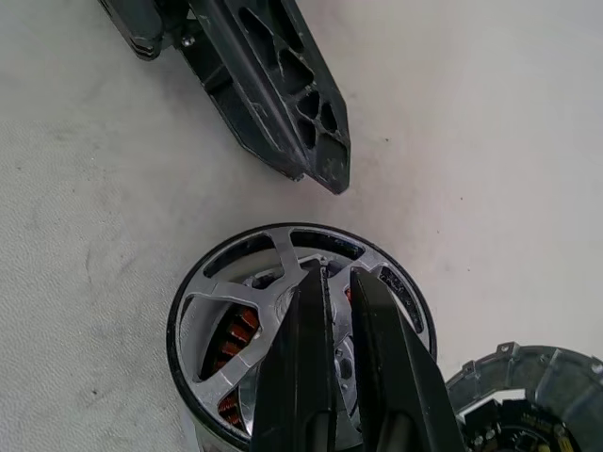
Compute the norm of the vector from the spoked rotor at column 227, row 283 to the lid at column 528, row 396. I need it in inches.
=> 3.3 inches.
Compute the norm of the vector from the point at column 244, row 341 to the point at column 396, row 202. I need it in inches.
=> 4.0 inches.
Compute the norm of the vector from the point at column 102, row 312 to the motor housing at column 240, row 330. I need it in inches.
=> 1.9 inches.
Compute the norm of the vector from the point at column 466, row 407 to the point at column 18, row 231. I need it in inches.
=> 5.5 inches.
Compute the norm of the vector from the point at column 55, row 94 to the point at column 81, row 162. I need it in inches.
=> 1.0 inches.
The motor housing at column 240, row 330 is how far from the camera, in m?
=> 0.107 meters.
